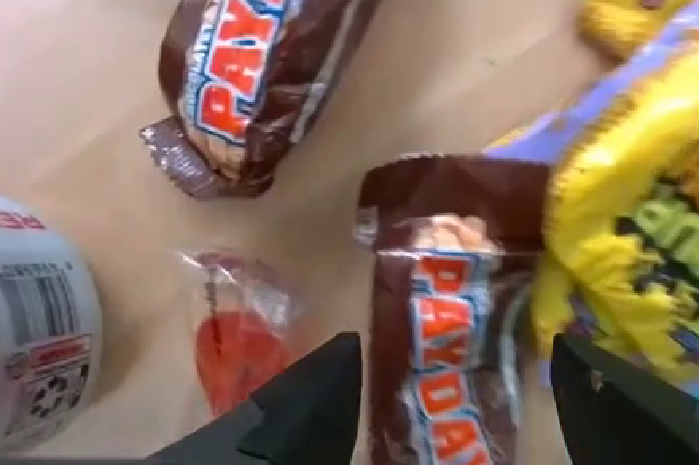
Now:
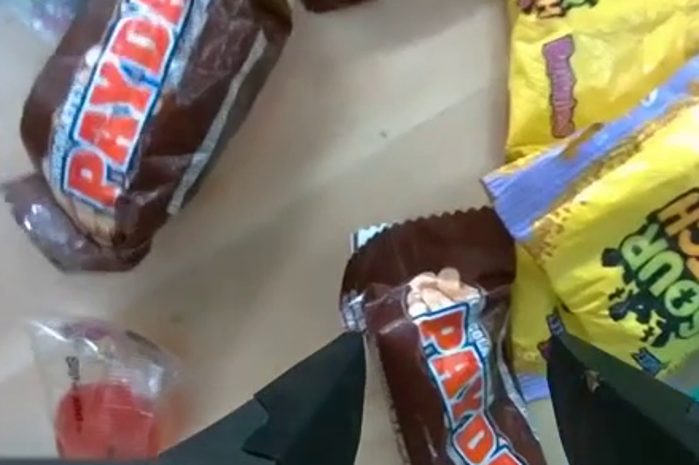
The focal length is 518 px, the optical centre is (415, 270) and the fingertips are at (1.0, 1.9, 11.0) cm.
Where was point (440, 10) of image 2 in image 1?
out of view
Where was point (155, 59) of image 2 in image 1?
out of view
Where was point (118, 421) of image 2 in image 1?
[252, 344]
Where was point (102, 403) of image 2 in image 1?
[238, 328]
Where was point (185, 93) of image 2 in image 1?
[305, 20]
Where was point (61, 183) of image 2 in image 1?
[195, 120]
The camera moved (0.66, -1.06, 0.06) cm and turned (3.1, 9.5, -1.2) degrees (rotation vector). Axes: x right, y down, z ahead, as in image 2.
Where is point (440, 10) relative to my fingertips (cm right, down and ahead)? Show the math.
Same point in image 1: out of view, so can't triangulate
Depth by eye ≈ 13.0 cm
Right of the camera = (x - centre x) × depth / focal length = (440 - 415) × 13.0 / 518 = 0.6 cm
Down from the camera = (y - centre y) × depth / focal length = (10 - 270) × 13.0 / 518 = -6.5 cm
From the fingertips = (right, down, depth) - fingertips = (0.6, -6.5, 13.0) - (1.0, 1.9, 11.0) = (-0.4, -8.4, 2.0) cm
Between the fingers? no
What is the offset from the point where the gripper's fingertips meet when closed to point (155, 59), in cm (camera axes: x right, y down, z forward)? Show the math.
Same point in image 1: out of view, so can't triangulate
Depth by eye ≈ 9.7 cm
Right of the camera = (x - centre x) × depth / focal length = (155 - 415) × 9.7 / 518 = -4.9 cm
Down from the camera = (y - centre y) × depth / focal length = (59 - 270) × 9.7 / 518 = -4.0 cm
From the fingertips = (right, down, depth) - fingertips = (-4.9, -4.0, 9.7) - (1.0, 1.9, 11.0) = (-5.9, -5.9, -1.3) cm
Between the fingers? no
